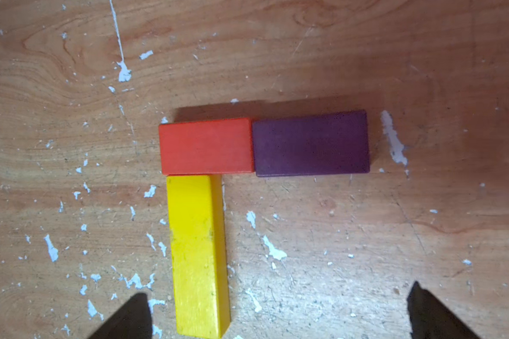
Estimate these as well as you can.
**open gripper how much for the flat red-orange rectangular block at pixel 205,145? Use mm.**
28mm

